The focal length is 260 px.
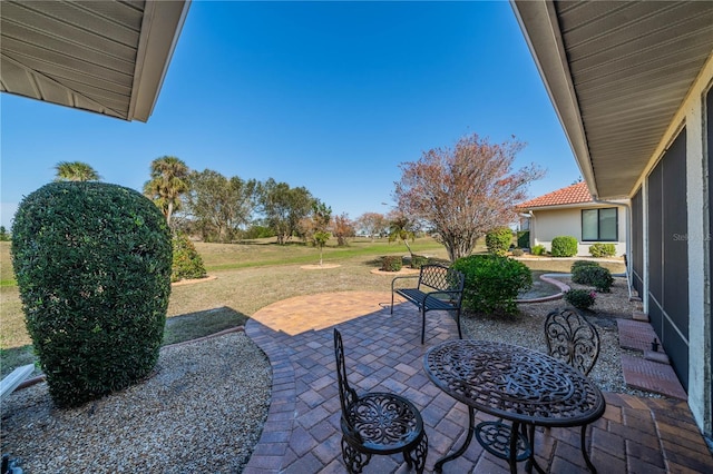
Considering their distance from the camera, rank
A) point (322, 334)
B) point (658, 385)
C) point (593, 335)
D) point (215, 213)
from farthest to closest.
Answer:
point (215, 213)
point (322, 334)
point (658, 385)
point (593, 335)

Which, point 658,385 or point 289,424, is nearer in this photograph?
point 289,424

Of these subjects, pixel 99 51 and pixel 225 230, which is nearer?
pixel 99 51

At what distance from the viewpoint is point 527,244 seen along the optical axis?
17312 millimetres

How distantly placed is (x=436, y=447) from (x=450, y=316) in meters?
3.10

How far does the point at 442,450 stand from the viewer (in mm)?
1730

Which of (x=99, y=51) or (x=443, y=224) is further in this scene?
(x=443, y=224)

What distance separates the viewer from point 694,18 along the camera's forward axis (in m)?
1.28

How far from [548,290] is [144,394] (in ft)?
26.3

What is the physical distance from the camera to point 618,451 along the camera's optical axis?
1673mm

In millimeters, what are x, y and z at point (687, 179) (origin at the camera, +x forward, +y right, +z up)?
(2256, 2889, 500)

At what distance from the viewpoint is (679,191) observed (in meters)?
2.61

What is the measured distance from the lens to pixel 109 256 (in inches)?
89.4

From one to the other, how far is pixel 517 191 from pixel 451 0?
616 centimetres

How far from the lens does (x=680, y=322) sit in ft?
8.38

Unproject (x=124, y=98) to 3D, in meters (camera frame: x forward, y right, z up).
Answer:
(2.12, -1.91, 1.14)

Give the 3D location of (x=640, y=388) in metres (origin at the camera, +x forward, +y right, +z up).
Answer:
(2.39, 2.62, -1.40)

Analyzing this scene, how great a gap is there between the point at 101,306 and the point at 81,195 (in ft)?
3.22

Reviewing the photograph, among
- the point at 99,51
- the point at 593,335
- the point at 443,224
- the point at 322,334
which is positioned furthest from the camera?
the point at 443,224

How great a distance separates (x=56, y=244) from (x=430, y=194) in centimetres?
863

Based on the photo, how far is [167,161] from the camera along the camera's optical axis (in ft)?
65.3

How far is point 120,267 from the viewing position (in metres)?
2.33

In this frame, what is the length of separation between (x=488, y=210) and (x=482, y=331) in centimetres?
560
